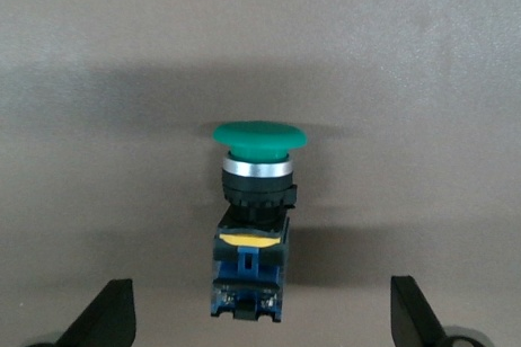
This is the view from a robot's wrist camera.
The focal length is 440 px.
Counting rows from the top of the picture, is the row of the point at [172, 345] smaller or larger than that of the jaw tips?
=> larger
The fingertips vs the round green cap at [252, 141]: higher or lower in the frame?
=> lower
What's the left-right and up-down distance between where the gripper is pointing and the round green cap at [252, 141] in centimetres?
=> 0.4 cm left; 5.3 cm up
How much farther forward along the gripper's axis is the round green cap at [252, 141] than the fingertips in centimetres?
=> 1.1 cm
